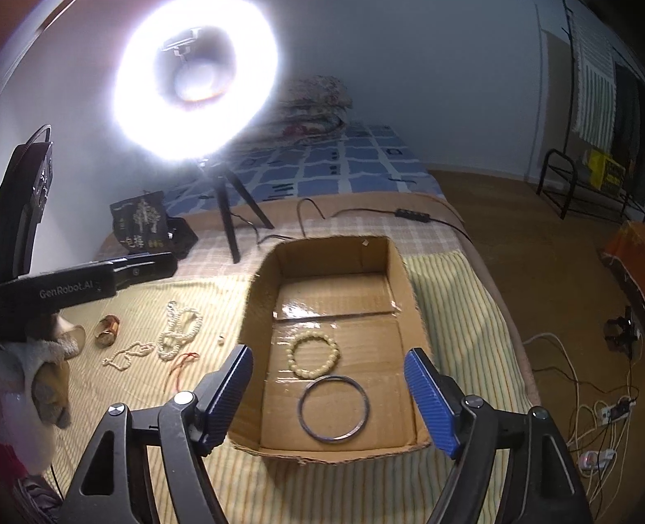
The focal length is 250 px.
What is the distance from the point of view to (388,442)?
0.19 meters

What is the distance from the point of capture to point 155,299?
0.39 meters

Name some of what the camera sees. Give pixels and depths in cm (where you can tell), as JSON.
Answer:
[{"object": "cream bead bracelet", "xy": [313, 354]}, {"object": "red cord", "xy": [182, 364]}, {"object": "open cardboard box", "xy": [258, 306], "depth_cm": 29.0}, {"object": "watch", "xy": [106, 330]}, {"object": "black tripod", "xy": [226, 212], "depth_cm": 42.2}, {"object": "dark printed bag", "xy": [138, 224], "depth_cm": 44.8}]

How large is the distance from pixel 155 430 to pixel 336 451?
0.630ft

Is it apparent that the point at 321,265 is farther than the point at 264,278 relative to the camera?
Yes

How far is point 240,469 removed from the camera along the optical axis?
0.18 meters

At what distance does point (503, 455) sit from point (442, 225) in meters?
0.41

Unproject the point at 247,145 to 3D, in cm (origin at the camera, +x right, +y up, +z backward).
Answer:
(-35.1, 55.6, -107.3)

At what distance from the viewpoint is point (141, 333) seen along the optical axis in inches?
12.92

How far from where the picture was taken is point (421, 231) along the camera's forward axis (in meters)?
0.44

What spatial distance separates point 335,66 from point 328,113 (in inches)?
23.44

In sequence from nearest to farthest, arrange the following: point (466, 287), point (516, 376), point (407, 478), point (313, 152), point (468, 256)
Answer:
point (407, 478) → point (516, 376) → point (466, 287) → point (468, 256) → point (313, 152)

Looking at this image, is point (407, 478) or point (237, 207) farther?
point (237, 207)

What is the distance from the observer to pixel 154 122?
30.8cm

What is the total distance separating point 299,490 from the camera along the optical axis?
162 mm

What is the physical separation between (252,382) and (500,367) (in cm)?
28.2

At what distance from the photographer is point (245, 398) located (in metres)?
0.21

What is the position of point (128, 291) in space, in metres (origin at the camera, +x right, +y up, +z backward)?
(-0.401, -0.052, -0.409)
